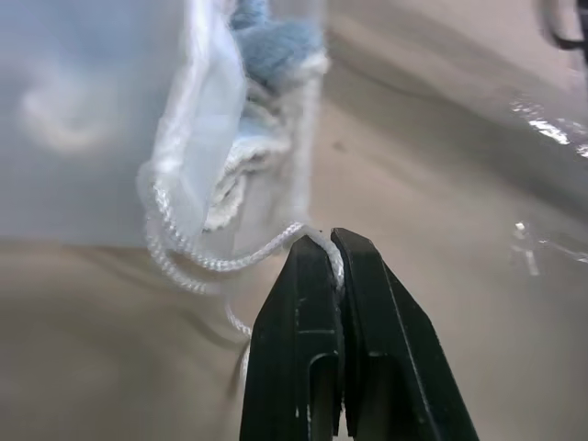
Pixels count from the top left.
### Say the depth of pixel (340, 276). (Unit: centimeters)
roughly 7.4 centimeters

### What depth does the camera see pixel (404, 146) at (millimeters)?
roughly 207 millimeters

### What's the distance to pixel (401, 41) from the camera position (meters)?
roughly 0.277 meters

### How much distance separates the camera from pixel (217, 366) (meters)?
roughly 0.119 meters

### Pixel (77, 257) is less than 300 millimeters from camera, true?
yes

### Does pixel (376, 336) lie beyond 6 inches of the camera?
no

